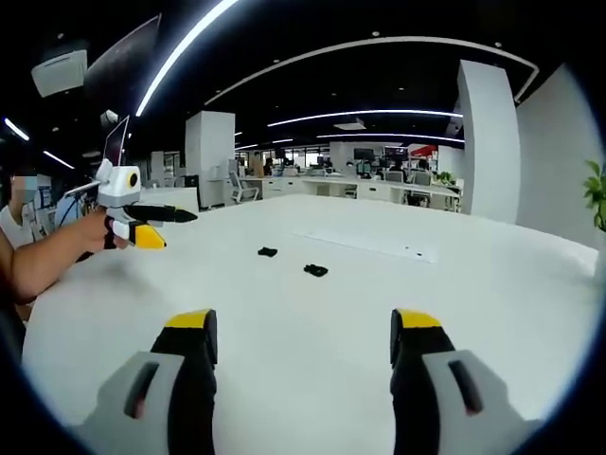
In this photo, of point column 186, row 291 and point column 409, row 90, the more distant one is point column 409, row 90.
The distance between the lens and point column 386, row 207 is 72.9 cm.
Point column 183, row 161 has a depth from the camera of 465.7 cm.
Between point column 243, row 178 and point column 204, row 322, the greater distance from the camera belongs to point column 243, row 178.
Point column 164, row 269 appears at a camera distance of 25.9 cm.
